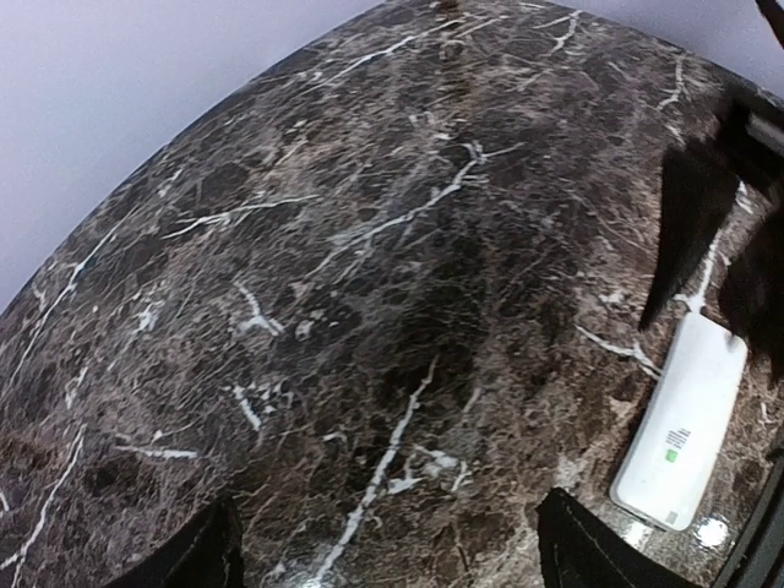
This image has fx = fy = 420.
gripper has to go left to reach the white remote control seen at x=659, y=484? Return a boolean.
false
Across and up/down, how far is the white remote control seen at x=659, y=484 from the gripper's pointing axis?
15.4 cm right, then 8.6 cm down
